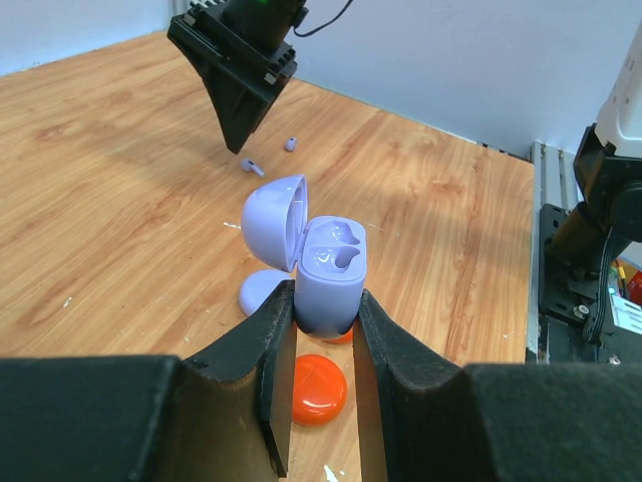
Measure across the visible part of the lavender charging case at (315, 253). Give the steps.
Real span ≈ 4.7 cm
Opposite edges: (270, 182), (355, 316)
Apparent span = √((355 − 270)² + (316 − 182)²) = 159 px
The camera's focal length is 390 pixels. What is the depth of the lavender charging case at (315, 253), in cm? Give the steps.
Distance from the camera = focal length × real span / apparent span = 390 × 4.7 / 159 = 11.5 cm
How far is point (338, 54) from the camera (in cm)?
72.4
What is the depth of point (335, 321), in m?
0.113
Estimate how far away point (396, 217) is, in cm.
44.9
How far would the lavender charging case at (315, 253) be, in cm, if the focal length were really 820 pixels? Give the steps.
Distance from the camera = focal length × real span / apparent span = 820 × 4.7 / 159 = 24.2 cm
